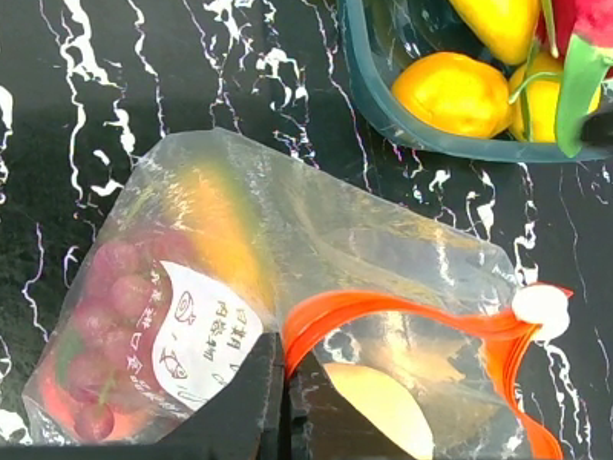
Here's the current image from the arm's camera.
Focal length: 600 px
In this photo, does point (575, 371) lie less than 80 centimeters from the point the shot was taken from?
yes

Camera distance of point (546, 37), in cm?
42.5 centimeters

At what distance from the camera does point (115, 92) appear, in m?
0.389 meters

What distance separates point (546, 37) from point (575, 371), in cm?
25.7 centimeters

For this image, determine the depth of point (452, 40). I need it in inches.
19.3 inches

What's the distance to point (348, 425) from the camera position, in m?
0.089 meters

